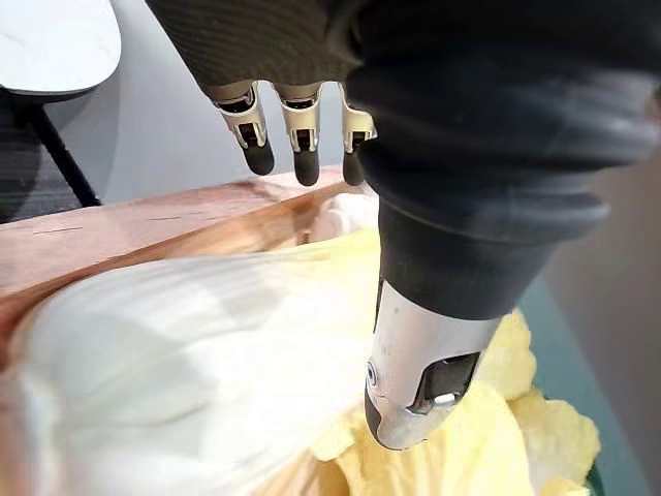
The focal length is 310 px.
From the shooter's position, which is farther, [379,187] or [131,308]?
[131,308]

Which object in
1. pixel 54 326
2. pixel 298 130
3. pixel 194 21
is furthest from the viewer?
pixel 298 130

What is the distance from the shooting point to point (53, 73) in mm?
469

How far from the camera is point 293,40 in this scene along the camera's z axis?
7.4 cm

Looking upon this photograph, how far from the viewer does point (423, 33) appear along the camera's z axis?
4.8cm

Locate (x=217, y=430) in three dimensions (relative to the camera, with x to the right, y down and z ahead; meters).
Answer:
(-0.039, 0.055, 0.100)

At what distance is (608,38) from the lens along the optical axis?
0.038 m

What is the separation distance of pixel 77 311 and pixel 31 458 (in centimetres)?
4.4

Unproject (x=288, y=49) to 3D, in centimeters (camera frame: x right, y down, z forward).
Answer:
(-1.3, -5.3, 7.8)

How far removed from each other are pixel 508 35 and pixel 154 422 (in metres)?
0.120

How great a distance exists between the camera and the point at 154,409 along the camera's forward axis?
9.4 cm

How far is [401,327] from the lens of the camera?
0.071 metres

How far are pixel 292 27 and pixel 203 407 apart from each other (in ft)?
0.364

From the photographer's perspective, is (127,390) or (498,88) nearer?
(498,88)

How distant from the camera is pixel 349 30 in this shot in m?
0.060

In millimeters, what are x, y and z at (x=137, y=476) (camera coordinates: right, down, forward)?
(-52, 57, 81)

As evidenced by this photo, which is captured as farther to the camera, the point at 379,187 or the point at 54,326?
the point at 54,326

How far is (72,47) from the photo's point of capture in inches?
19.56

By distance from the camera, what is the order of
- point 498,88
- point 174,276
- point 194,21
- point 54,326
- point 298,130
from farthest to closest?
1. point 298,130
2. point 174,276
3. point 54,326
4. point 194,21
5. point 498,88

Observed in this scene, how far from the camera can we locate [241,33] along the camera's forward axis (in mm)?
77

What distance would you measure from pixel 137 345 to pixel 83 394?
0.024 meters

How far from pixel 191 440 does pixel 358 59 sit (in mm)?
113

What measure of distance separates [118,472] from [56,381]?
0.036 m
